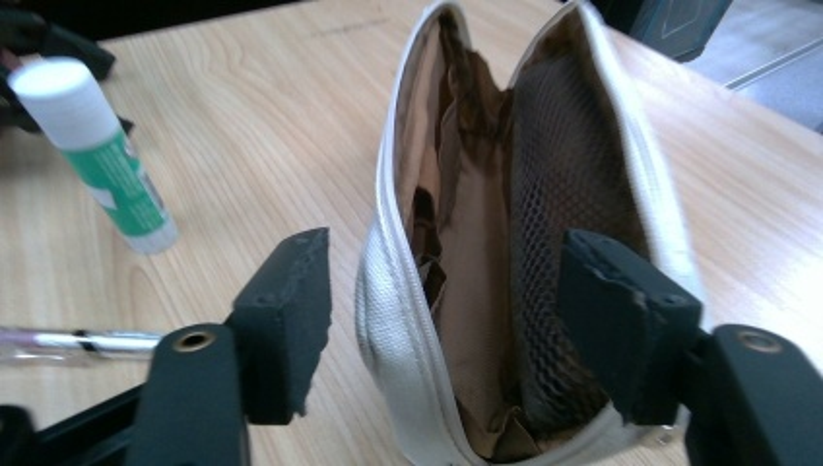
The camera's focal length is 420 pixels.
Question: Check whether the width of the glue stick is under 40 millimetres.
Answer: Yes

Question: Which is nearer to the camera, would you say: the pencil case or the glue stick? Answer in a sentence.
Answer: The glue stick is closer.

